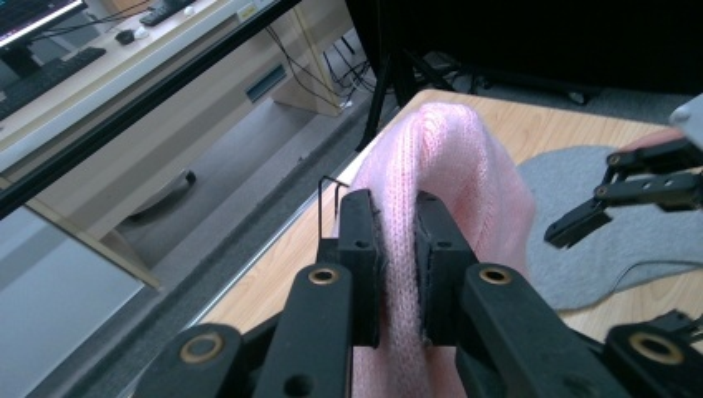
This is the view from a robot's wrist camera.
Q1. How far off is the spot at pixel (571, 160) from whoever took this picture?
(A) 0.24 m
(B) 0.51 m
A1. (B)

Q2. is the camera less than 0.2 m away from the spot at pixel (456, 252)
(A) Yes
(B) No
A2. (A)

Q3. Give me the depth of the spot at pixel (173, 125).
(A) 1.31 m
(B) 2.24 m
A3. (A)

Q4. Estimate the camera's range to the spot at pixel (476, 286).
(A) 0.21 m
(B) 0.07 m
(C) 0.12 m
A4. (B)

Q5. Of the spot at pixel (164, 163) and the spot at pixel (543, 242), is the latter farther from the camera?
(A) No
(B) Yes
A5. (A)

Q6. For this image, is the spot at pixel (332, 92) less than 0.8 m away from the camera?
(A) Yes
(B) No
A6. (B)

